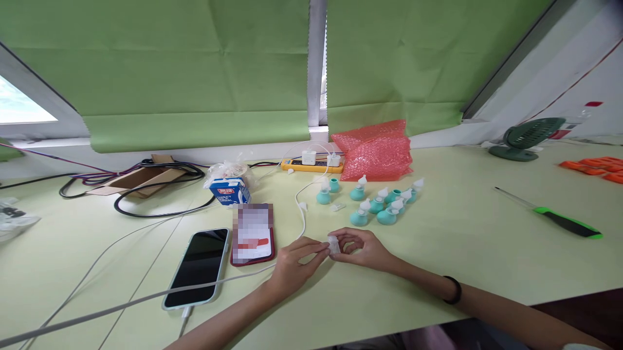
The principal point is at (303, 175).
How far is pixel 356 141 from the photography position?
51.6 centimetres

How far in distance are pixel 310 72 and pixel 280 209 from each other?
0.545m

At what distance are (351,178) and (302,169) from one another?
0.542 ft

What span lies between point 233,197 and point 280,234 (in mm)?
157

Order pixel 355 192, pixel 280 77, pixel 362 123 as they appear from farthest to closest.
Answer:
pixel 362 123 > pixel 280 77 > pixel 355 192

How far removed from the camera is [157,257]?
0.302m

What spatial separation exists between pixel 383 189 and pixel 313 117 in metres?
0.441

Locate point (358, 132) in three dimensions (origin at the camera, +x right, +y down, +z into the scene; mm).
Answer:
(194, -200, 544)

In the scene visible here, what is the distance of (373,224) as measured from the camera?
14.00 inches

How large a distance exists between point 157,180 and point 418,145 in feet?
3.177

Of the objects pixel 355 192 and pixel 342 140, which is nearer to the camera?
pixel 355 192

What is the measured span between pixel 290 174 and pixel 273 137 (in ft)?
0.619

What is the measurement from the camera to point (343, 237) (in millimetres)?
289

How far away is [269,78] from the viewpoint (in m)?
0.463

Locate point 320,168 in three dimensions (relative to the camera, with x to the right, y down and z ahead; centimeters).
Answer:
(5.7, -3.3, 50.6)

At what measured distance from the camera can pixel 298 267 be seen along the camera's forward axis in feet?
0.722

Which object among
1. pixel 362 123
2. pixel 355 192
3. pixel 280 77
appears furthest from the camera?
pixel 362 123

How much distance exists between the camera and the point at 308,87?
503mm

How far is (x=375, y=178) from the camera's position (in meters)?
0.487

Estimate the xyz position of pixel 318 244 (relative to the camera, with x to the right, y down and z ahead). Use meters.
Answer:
(0.024, 0.148, 0.250)

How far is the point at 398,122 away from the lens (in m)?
0.510

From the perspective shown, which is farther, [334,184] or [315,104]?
[315,104]

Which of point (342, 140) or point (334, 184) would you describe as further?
point (342, 140)
